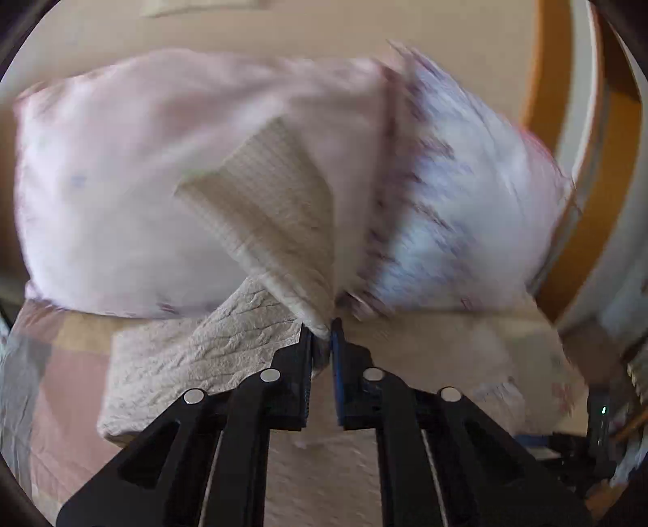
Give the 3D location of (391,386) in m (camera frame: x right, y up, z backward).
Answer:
(0.022, -0.038, -0.070)

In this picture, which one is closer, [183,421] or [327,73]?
[183,421]

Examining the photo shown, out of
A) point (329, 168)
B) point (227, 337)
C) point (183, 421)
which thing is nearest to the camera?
point (183, 421)

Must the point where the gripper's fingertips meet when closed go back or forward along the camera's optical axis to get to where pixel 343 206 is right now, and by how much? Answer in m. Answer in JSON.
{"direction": "forward", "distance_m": 0.101}

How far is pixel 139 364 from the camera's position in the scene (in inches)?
8.12

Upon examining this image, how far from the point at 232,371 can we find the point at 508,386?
37.4 cm

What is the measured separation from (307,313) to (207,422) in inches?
2.38

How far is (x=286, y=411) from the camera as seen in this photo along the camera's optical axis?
67 millimetres

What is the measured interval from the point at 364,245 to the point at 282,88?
0.185m

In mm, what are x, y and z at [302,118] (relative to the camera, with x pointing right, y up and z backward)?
(-15, 116, -175)

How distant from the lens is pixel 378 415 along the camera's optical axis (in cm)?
6.4

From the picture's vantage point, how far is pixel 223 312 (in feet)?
0.541

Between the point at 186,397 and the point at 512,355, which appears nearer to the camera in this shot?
the point at 186,397

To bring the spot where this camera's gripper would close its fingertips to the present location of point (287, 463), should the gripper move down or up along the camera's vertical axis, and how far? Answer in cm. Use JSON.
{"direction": "down", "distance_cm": 15.4}

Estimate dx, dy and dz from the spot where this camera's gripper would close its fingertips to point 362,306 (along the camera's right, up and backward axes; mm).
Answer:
(57, -22, -206)

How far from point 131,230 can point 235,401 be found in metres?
0.208

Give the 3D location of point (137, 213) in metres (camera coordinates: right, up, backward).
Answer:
(-0.164, 0.046, -0.175)

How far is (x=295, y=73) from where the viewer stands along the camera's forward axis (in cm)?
16.1

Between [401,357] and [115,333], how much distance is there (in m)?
0.372

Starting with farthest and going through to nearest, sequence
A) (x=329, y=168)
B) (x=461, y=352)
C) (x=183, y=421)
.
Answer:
(x=461, y=352)
(x=329, y=168)
(x=183, y=421)

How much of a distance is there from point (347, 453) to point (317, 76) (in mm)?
346

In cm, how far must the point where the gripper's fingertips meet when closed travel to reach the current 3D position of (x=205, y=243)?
13.4

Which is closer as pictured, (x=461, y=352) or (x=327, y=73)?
(x=327, y=73)

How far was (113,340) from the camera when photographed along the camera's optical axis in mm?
221

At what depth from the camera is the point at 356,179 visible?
21.8cm

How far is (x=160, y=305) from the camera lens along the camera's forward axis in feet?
0.808

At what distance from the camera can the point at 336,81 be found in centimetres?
17.0
